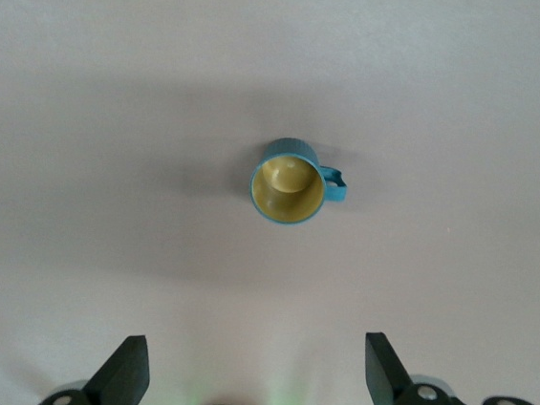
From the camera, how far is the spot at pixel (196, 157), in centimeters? 49.3 centimeters
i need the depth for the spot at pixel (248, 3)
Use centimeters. 42.0 centimeters
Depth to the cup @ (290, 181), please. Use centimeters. 48.8 centimeters
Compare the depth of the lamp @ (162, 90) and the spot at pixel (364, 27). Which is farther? Can't see any lamp
